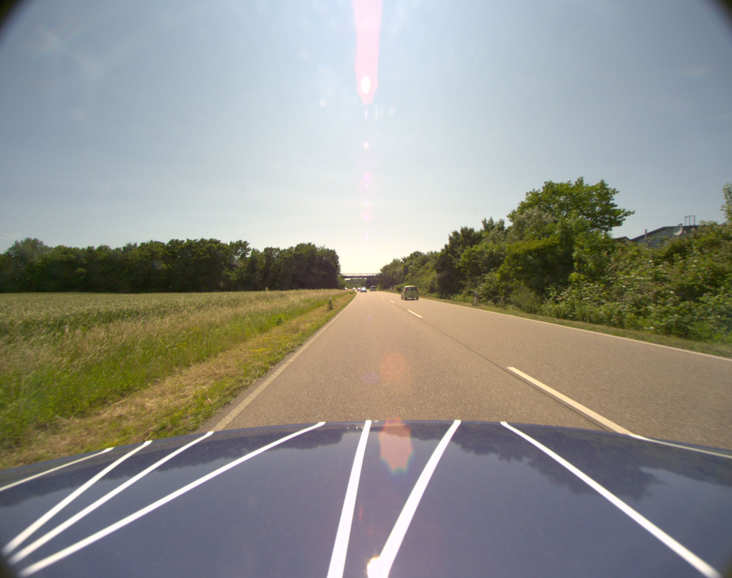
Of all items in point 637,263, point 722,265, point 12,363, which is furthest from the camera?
point 637,263

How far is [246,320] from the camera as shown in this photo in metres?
11.0

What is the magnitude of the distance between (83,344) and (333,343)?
19.6 feet

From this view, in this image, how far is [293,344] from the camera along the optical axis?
7749mm

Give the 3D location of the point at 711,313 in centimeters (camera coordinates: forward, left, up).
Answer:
(735, -981, -69)

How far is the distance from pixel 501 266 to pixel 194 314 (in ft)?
73.6

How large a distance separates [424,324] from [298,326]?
544cm

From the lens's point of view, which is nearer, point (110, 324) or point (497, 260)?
point (110, 324)

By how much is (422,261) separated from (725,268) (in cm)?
6012

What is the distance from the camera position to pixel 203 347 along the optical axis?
698cm

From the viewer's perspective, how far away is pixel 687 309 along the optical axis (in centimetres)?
772

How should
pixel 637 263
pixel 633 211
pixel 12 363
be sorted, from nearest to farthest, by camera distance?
1. pixel 12 363
2. pixel 637 263
3. pixel 633 211

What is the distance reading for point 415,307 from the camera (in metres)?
19.3

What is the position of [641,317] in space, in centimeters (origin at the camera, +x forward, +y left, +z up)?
(919, -976, -101)

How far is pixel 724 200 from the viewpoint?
42.5ft

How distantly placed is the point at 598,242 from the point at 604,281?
8.85ft

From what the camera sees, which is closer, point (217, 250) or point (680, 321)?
point (680, 321)

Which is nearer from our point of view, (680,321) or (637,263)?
(680,321)

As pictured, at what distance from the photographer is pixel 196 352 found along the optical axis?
6511mm

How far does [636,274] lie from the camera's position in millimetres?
10244

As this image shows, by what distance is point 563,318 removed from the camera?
12.4 m

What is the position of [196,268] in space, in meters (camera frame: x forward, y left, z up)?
(76.89, 49.04, 5.81)

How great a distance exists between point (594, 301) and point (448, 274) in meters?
21.3
